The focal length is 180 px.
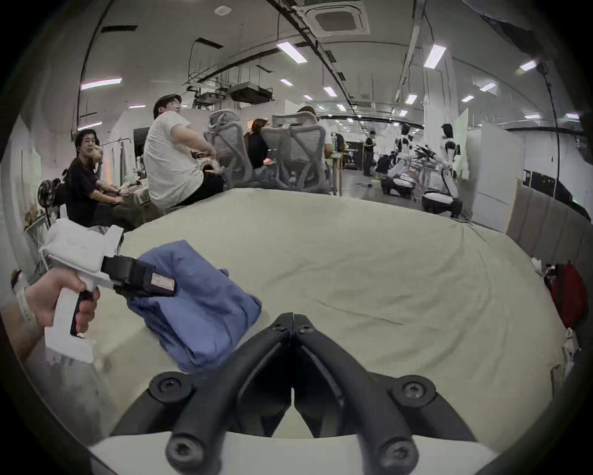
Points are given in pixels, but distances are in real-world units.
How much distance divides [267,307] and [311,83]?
321.34 inches

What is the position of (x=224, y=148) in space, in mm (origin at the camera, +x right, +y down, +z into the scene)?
(-635, -784, 1346)

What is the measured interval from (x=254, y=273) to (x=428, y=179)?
12.785ft

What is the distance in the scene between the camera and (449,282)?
1.043 feet

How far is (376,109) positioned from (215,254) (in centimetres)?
850.5

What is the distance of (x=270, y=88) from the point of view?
5.44m

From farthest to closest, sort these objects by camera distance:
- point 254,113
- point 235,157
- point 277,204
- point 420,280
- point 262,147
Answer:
1. point 254,113
2. point 262,147
3. point 235,157
4. point 277,204
5. point 420,280

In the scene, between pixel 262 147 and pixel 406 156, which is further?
pixel 406 156

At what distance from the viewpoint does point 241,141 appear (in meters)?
1.29

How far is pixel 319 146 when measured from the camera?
118.5cm

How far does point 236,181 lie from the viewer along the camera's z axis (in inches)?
59.96

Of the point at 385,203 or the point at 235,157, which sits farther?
the point at 385,203

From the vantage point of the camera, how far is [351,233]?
562 mm

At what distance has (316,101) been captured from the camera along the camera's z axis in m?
6.26

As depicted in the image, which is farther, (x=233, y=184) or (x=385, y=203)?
(x=385, y=203)

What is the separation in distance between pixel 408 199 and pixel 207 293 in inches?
151.21

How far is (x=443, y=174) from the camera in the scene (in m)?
2.06

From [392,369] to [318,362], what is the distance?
211mm

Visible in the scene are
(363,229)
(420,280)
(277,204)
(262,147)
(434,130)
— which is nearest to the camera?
(420,280)

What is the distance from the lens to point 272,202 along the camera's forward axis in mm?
873

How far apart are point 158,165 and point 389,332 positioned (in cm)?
137.2

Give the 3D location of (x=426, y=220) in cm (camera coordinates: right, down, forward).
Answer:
(63.2, -8.5, 70.3)

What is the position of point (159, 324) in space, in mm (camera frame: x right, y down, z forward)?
(-213, 135, 196)
